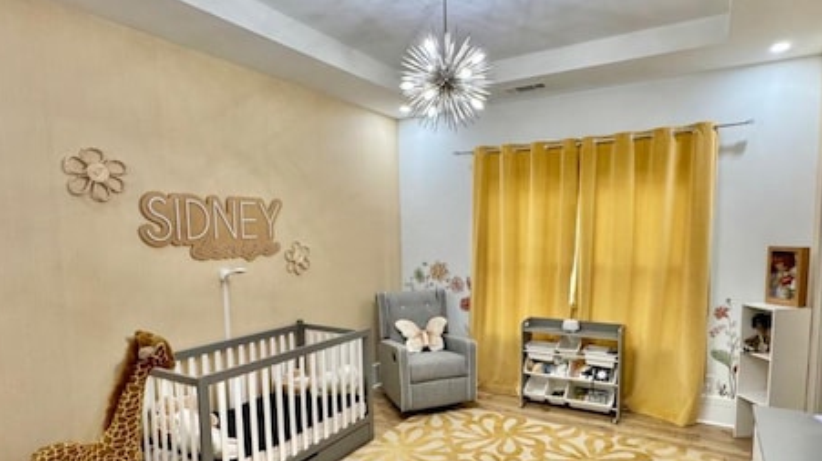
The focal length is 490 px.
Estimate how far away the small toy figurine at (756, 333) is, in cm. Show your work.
Edges: (757, 312), (757, 353)
Actual size ~ 28.0 cm
Size in pixels = 353 - 312 = 41 px
Depth = focal length * actual size / size in pixels = 490 * 28.0 / 41 = 334.6 cm
